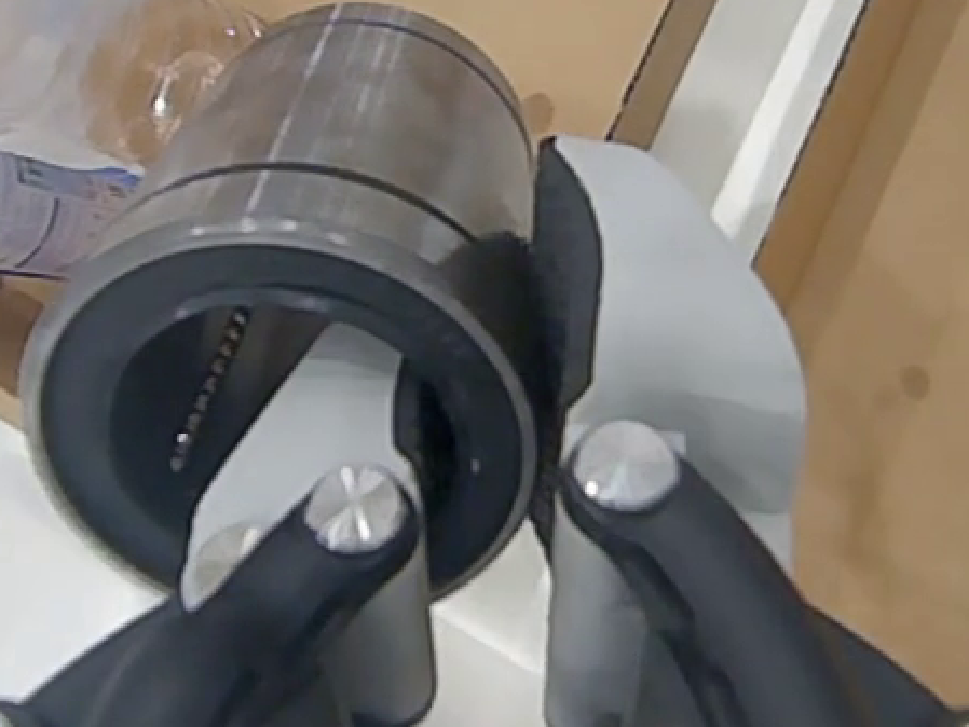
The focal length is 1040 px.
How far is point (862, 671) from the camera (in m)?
0.08
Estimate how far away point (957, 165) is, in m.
0.28
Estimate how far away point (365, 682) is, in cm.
8.7
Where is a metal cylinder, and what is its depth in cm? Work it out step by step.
Position in the image: (359, 165)
Edge pixels: (59, 297), (525, 297)
Span in pixels = 525 - 59 = 466 px
True span ≈ 4.7 cm
Depth = focal length × true span / span in pixels = 1040 × 4.7 / 466 = 10.5 cm
